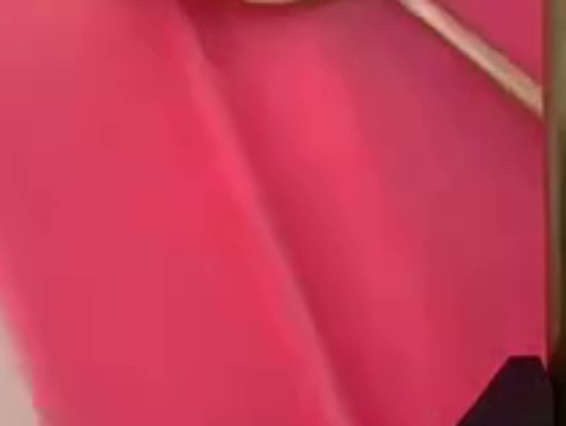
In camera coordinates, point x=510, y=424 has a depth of 8 cm.
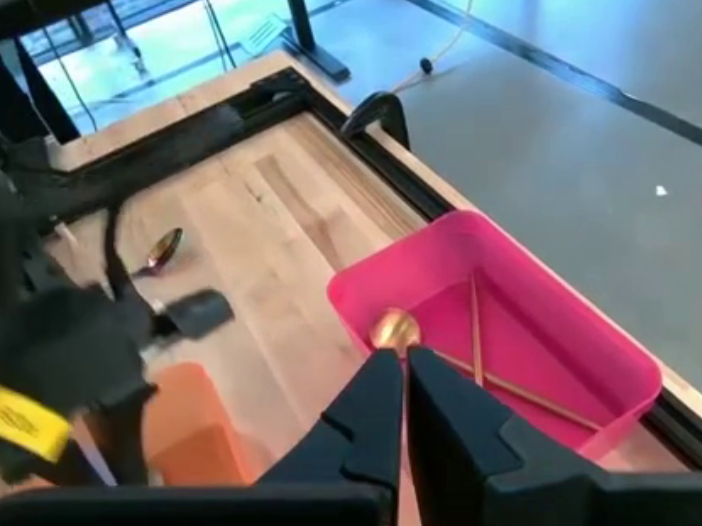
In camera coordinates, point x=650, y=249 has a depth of 149 cm.
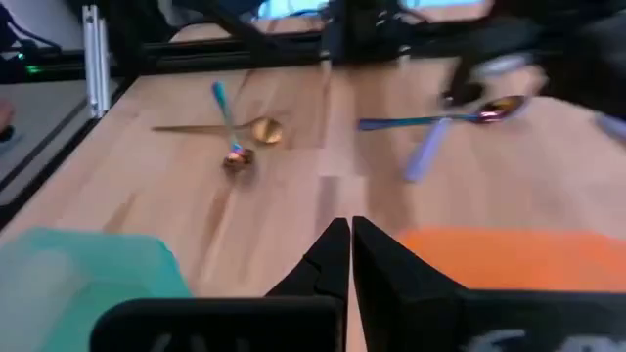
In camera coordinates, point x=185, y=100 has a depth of 44 cm.
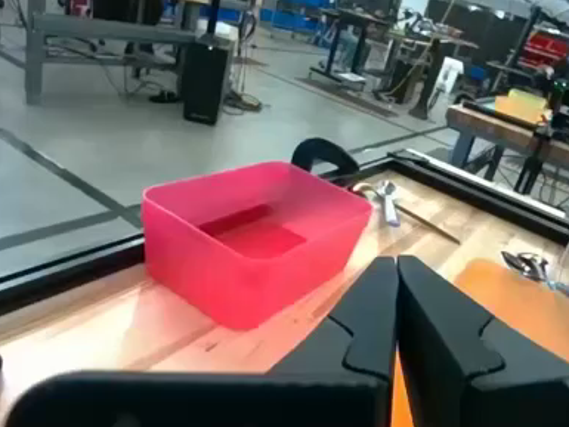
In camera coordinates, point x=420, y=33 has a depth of 442 cm.
